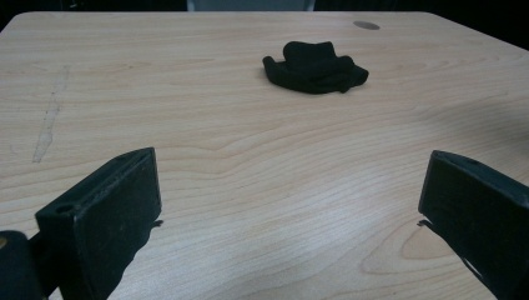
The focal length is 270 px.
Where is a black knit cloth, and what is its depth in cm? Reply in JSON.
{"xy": [313, 71], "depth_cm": 28.9}
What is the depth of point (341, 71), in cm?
29.8
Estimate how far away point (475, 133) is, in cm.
26.5
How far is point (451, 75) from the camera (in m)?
0.368
